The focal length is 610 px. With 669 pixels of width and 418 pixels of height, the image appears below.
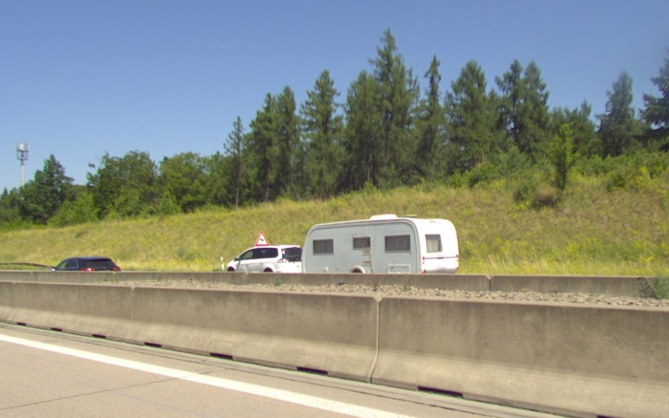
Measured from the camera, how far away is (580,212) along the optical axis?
3212 cm

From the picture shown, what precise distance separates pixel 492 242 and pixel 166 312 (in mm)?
13744

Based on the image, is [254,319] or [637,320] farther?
[254,319]

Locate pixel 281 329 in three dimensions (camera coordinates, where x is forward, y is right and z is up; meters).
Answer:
(8.37, -0.72, -1.62)

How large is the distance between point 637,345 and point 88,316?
10717 mm

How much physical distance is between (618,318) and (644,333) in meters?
0.26

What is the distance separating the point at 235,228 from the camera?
53526 millimetres

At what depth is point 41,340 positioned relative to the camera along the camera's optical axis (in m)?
11.8

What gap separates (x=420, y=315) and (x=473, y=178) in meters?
36.7

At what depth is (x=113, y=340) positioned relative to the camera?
11.4 meters

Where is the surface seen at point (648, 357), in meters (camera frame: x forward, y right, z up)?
(5.02, 2.71, -1.24)

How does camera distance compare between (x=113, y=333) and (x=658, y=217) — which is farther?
(x=658, y=217)

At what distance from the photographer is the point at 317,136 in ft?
259

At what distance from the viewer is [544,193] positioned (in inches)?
1388

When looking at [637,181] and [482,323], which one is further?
[637,181]

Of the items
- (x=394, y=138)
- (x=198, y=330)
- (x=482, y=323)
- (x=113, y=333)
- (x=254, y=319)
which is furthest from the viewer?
(x=394, y=138)

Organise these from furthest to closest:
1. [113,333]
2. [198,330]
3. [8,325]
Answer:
[8,325], [113,333], [198,330]

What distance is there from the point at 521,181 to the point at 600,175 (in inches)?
234

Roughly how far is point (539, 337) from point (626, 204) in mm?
28395

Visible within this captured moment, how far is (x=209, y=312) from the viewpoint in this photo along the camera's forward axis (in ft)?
31.4

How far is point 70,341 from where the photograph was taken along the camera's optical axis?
38.0 ft

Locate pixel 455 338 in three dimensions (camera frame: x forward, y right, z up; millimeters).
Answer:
(6440, 1311, -1362)

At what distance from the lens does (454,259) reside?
66.8 feet
